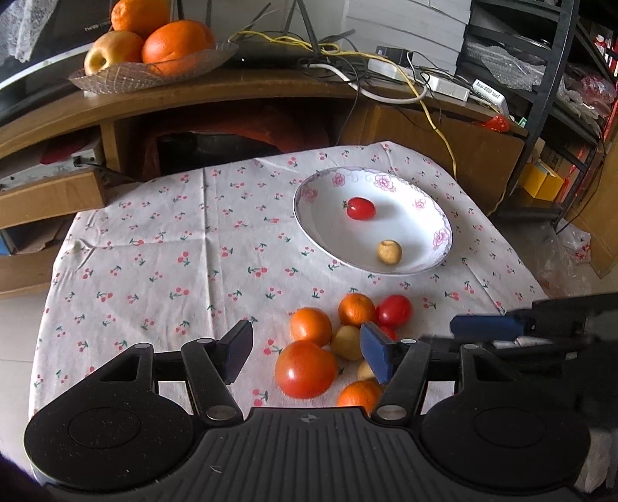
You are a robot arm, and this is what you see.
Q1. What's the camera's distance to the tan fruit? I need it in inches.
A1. about 10.9in

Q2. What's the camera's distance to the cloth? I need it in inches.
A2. about 10.5in

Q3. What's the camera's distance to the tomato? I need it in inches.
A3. about 12.7in

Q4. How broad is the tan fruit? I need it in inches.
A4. about 1.0in

